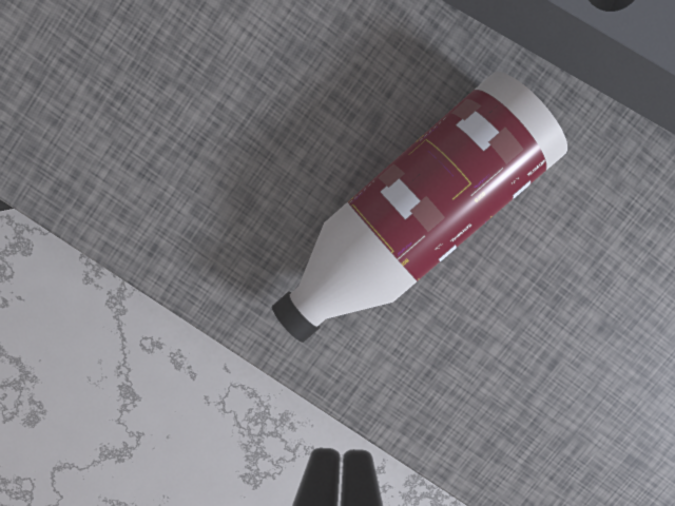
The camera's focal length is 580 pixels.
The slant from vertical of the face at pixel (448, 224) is 69 deg.
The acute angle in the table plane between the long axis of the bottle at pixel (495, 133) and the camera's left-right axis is 42 deg.
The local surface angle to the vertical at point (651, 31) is 90 deg.
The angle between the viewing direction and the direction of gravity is 10 deg.
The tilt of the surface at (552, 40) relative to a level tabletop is 90 deg.
